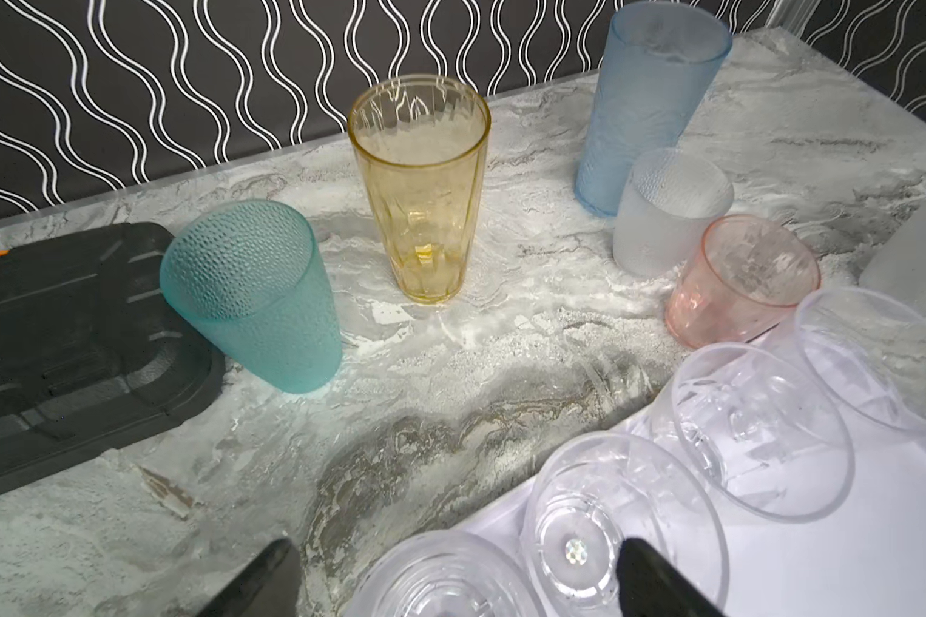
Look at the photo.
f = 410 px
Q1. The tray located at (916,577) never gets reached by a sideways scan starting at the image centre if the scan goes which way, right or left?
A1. left

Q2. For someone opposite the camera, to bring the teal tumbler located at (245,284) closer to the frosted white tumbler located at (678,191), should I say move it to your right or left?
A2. left

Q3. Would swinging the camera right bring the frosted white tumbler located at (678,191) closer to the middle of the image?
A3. yes

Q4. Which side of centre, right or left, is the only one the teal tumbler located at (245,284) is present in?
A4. left

